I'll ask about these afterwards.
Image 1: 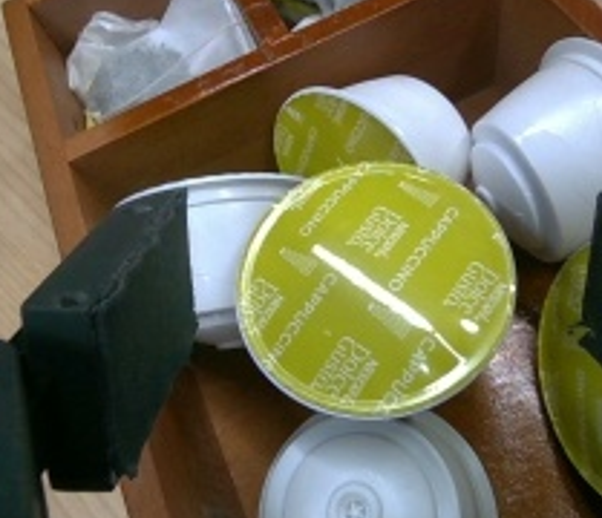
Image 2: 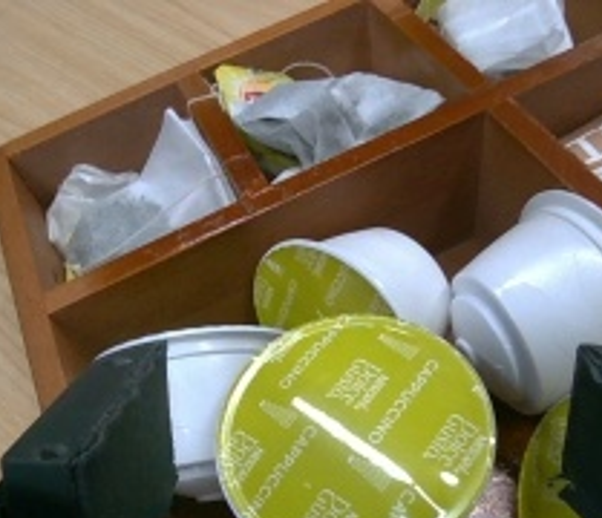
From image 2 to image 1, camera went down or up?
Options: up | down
down
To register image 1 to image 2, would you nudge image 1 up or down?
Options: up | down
down
